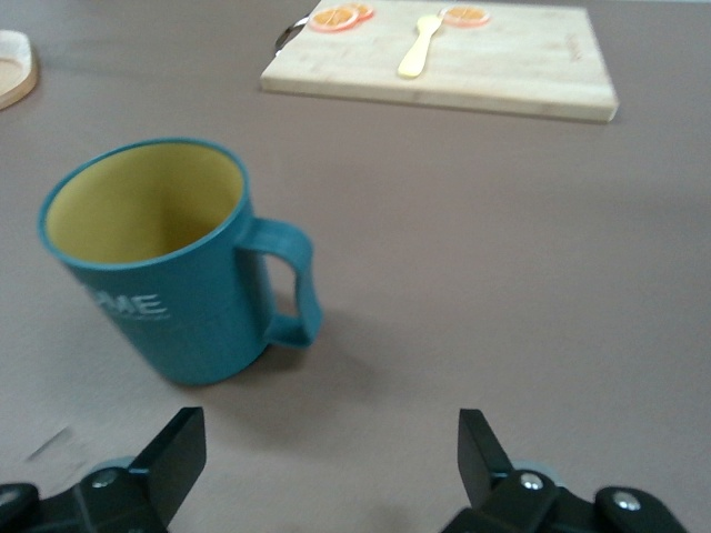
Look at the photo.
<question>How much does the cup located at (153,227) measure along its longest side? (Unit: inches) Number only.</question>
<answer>4.7</answer>
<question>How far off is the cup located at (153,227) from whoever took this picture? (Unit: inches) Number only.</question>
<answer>9.0</answer>
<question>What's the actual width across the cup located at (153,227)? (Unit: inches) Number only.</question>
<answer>3.0</answer>
